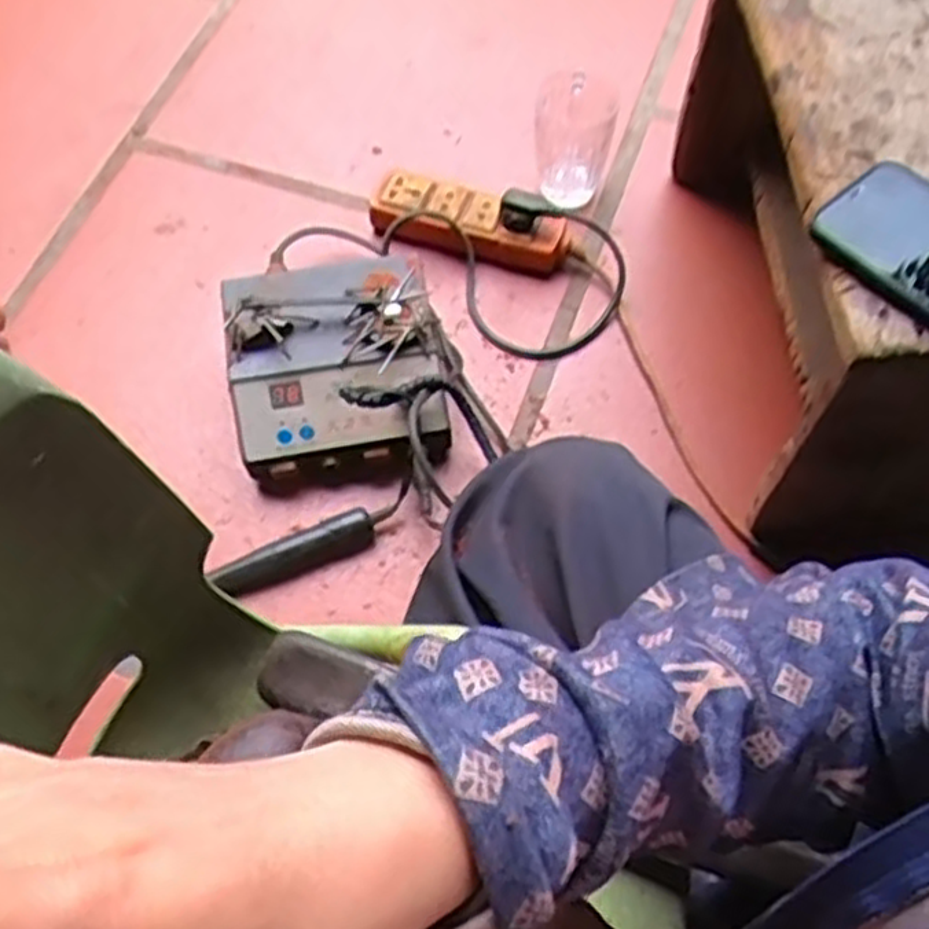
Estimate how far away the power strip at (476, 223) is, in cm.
89.5
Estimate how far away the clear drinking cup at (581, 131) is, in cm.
90.4
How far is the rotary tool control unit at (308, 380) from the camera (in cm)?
80.8
